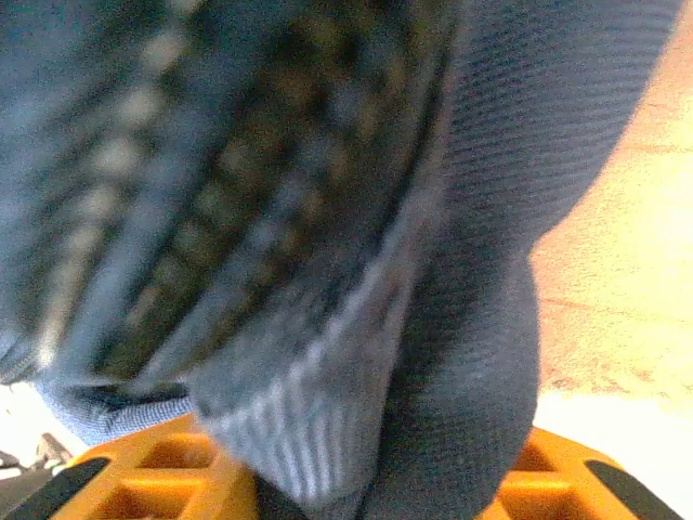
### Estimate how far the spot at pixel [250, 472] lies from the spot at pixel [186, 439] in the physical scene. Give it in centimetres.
1.5 cm

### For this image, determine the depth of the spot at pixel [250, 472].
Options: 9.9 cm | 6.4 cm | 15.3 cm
6.4 cm

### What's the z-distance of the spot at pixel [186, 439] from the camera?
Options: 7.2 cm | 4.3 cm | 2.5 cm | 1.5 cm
7.2 cm

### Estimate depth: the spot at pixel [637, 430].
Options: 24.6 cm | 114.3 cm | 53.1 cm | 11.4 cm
11.4 cm

